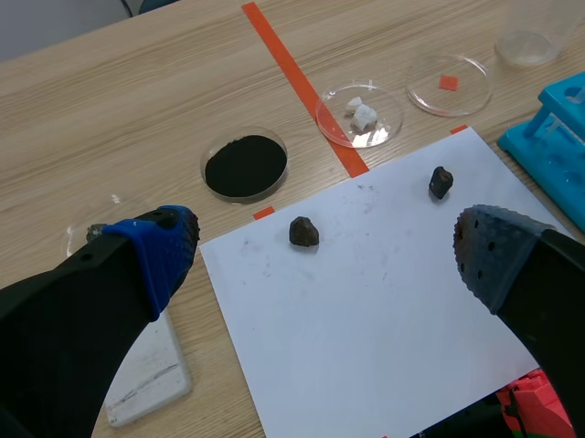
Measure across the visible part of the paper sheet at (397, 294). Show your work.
True size ≈ 21.3 cm
Edge pixels: (347, 181), (451, 414)
Size in the image = √((451 − 347)² + (414 − 181)²) = 255 px
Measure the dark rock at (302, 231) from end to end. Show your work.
True size ≈ 2.6 cm
Edge pixels: (289, 231), (318, 231)
Size in the image = 318 − 289 = 29 px
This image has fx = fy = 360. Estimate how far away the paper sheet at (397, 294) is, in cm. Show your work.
Distance = focal length × true size / size in the image = 360 × 21.3 / 255 = 30.1 cm
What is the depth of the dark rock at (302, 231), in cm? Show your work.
Distance = focal length × true size / size in the image = 360 × 2.6 / 29 = 32.3 cm
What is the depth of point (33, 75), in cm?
47.2
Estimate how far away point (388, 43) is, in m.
0.442
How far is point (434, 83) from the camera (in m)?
0.404
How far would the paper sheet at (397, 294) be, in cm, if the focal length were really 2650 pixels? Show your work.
Distance = focal length × true size / size in the image = 2650 × 21.3 / 255 = 221.4 cm
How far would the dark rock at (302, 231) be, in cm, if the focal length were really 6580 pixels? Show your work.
Distance = focal length × true size / size in the image = 6580 × 2.6 / 29 = 589.9 cm
